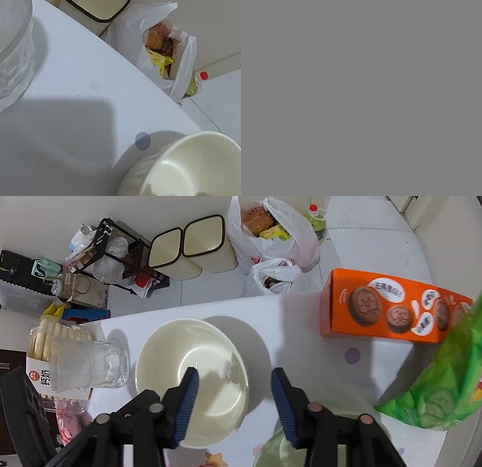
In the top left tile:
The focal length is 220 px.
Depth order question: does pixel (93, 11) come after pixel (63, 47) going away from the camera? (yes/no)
yes
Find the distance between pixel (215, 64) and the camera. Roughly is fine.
85cm
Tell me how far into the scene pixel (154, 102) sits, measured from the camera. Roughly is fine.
19cm
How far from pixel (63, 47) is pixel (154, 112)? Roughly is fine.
9cm
